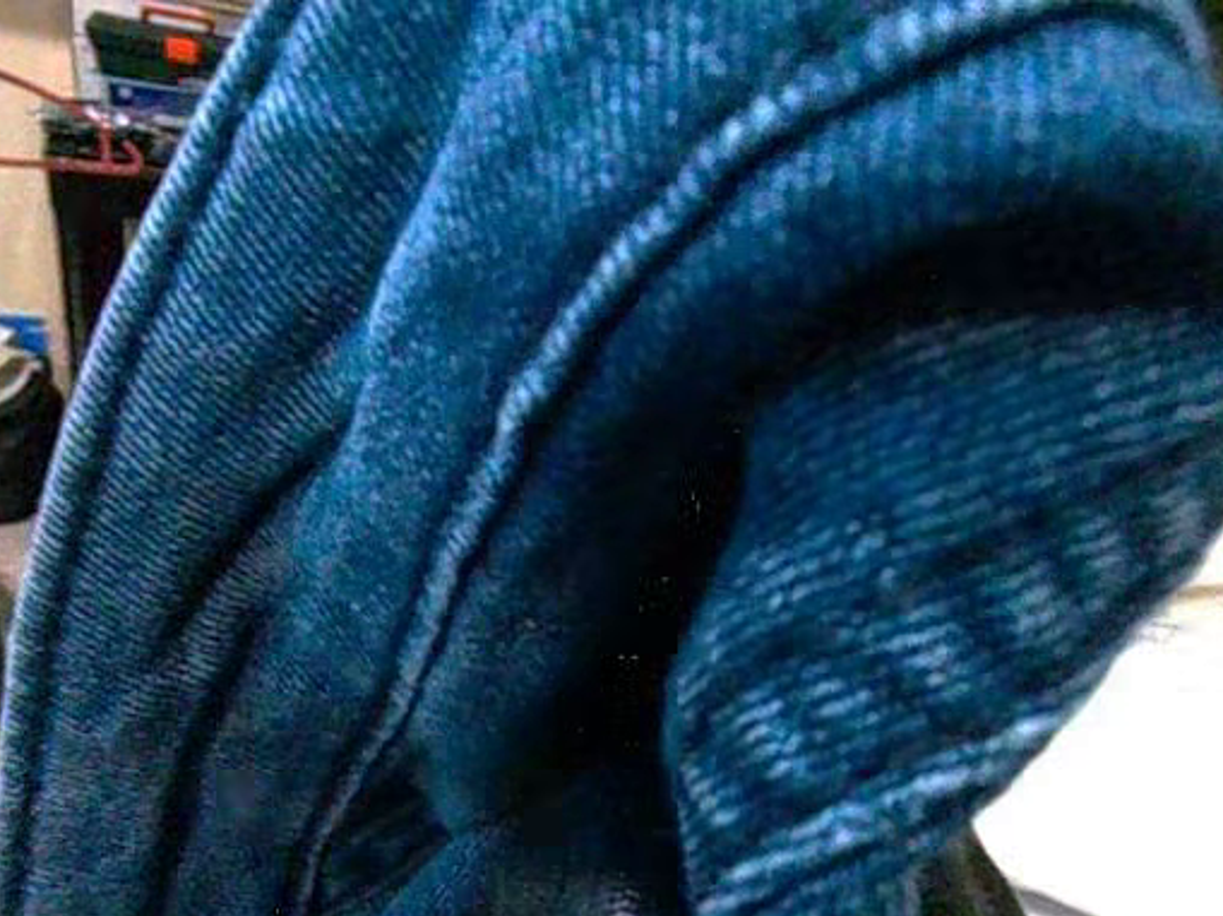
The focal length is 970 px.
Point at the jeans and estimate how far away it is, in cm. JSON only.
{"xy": [594, 479], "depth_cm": 5.9}
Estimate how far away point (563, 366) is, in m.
0.056
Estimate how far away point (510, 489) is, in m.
0.060
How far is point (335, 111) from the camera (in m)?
0.060
